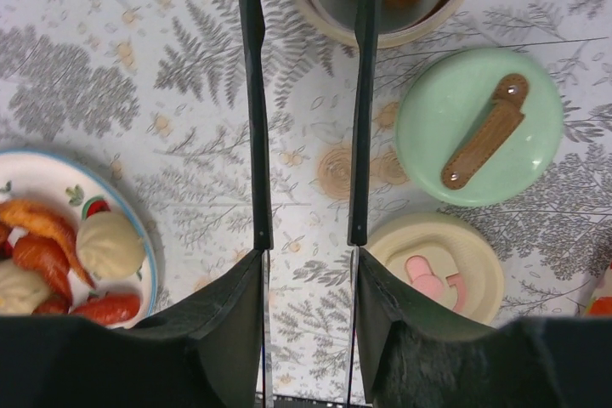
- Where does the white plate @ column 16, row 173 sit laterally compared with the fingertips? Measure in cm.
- About 26cm left, I think.
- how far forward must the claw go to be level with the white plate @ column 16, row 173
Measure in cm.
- Around 15cm to go.
